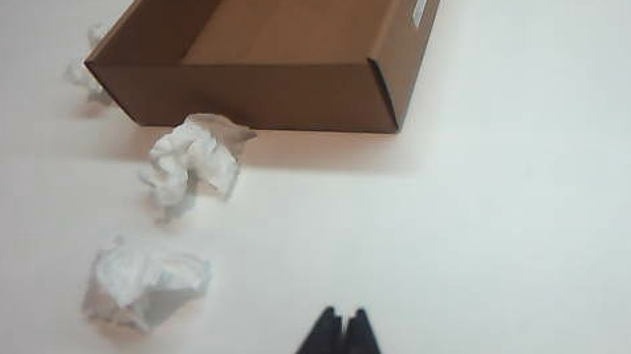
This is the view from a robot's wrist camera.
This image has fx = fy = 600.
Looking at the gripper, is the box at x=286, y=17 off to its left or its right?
left
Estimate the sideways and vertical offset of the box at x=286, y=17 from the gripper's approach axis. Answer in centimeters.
left by 9.0 and down by 11.3
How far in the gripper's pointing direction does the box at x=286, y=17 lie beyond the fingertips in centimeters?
37.6
